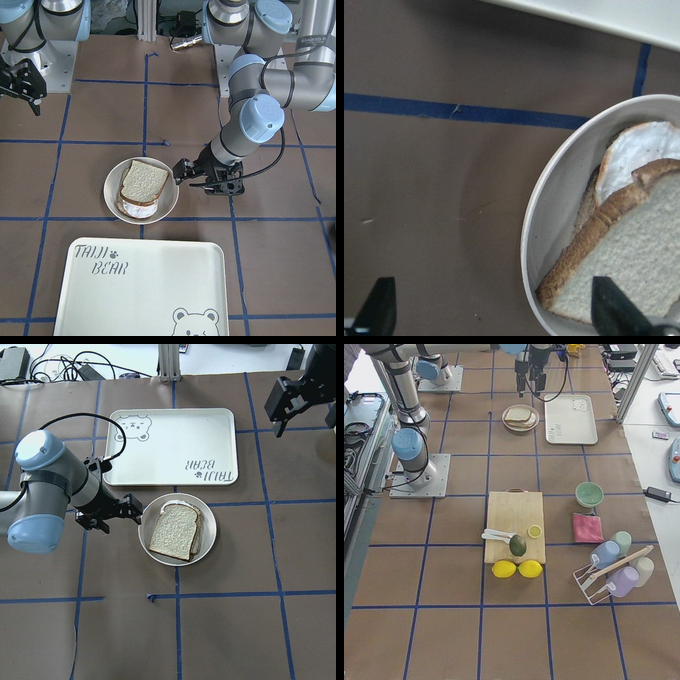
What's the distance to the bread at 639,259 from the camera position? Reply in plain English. Close to 22.9 centimeters.
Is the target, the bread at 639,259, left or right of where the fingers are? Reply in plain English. Confirmed: right.
